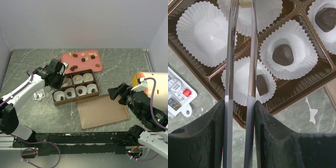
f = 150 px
[INFO] fingertips to the empty cup at (270, 13) along approach axis: 131 millimetres.
[INFO] sideways move to the empty cup at (270, 13): 38 millimetres right.
